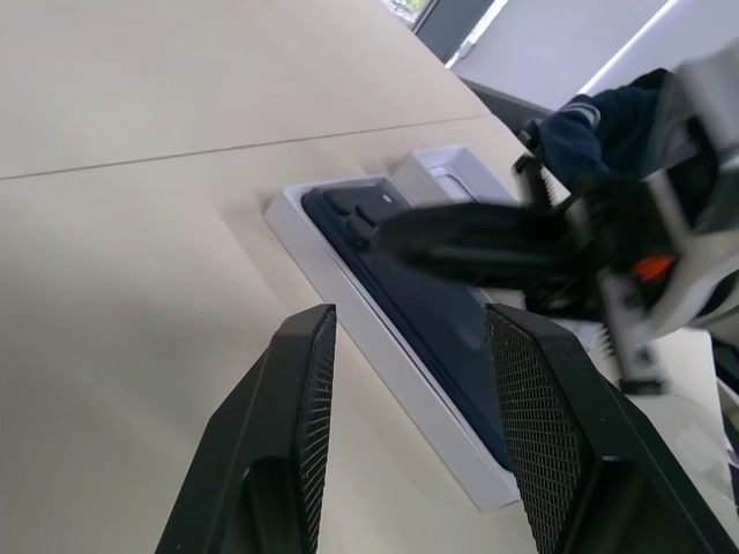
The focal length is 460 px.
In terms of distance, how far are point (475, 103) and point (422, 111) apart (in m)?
0.17

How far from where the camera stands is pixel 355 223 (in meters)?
0.23

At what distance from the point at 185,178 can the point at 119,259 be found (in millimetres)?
60

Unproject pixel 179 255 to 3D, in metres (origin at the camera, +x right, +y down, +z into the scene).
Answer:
(-0.079, -0.010, 0.188)

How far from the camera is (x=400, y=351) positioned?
0.658 feet

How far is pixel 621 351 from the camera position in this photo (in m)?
0.15

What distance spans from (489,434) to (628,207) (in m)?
0.11

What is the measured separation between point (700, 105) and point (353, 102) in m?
0.28

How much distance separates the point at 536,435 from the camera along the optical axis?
0.07 meters

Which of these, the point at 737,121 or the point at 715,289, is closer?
the point at 737,121

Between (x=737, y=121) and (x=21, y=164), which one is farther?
(x=21, y=164)

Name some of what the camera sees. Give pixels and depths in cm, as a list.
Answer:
- white box (345, 302): 21.3 cm

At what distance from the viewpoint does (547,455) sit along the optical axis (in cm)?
6.9

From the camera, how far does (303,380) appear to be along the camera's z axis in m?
0.07

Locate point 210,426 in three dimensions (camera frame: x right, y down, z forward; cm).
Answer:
(-2.3, 2.1, 6.6)

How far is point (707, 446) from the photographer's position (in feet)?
1.22

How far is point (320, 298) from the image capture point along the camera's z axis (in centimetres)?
22.0

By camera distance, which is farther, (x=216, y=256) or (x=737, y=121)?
(x=216, y=256)
